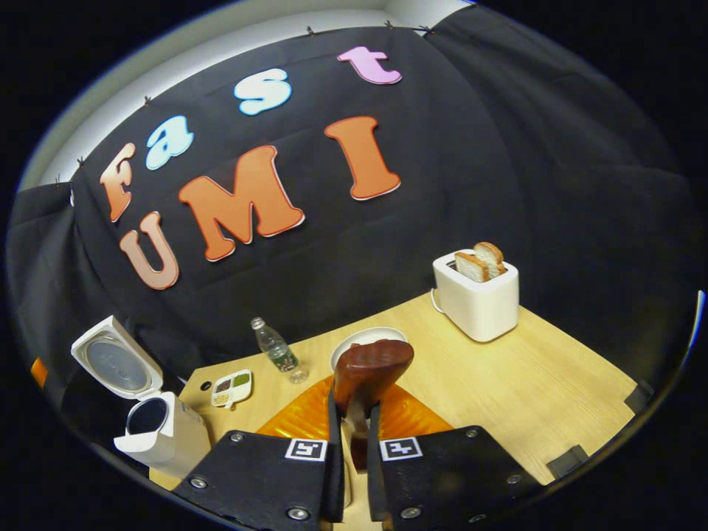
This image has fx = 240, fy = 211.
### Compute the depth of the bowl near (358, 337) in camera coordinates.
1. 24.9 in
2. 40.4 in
1

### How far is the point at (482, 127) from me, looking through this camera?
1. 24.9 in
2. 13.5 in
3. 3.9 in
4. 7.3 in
1

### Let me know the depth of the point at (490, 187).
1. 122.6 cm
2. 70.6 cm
2

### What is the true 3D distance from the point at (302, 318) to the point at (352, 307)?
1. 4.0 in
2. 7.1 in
2

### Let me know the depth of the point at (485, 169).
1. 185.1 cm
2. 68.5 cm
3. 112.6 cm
2

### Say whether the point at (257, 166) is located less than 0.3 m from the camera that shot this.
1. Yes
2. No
2

